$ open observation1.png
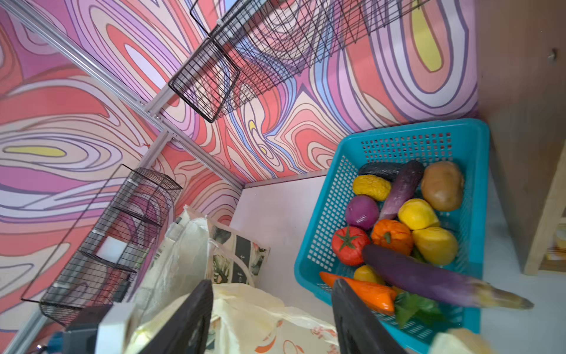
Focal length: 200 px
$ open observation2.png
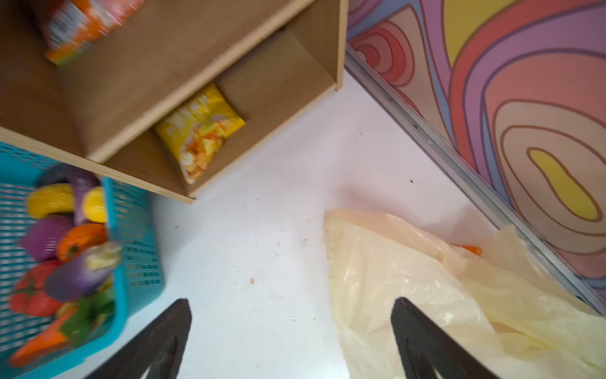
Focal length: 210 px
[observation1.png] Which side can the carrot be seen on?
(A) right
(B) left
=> A
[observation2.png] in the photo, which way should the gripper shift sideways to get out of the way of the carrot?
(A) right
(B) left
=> A
